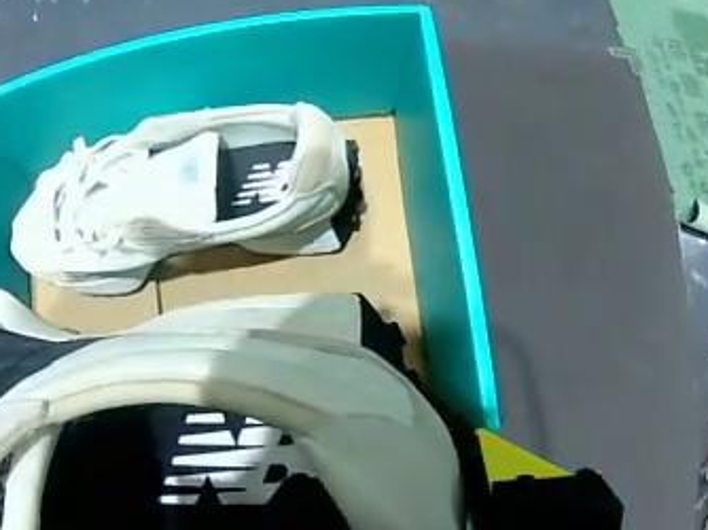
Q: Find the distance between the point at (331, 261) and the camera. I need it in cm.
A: About 35.2 centimeters from the camera.
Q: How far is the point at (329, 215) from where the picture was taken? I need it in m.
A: Looks like 0.302 meters.
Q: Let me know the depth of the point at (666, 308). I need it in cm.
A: The point at (666, 308) sits about 36.0 centimeters away.
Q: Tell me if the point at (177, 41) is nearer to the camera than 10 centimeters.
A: No
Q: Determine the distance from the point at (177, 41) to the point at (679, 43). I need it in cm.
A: 191.3 centimeters or so.
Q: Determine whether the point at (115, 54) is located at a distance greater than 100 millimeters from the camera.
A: Yes
